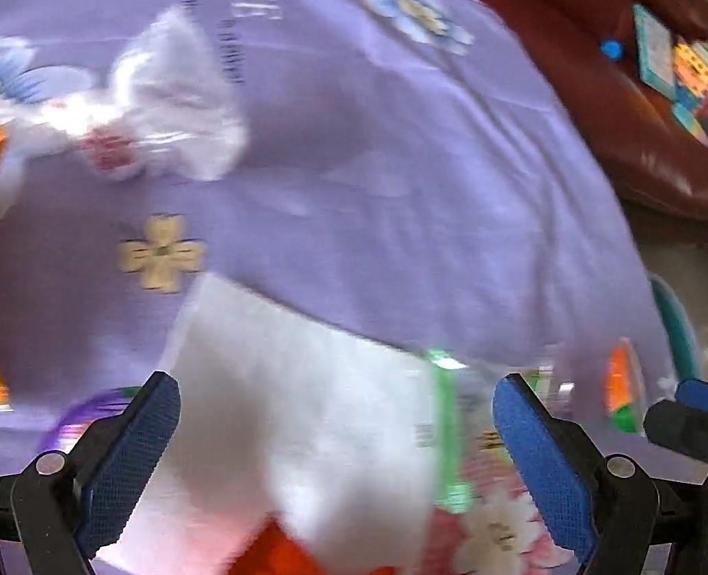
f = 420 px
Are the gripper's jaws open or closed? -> The gripper's jaws are open.
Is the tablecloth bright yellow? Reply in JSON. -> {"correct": false, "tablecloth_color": "purple"}
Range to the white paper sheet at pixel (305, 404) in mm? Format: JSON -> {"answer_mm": 179}
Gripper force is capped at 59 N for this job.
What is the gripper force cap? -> 59 N
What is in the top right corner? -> Part of a dark red leather sofa
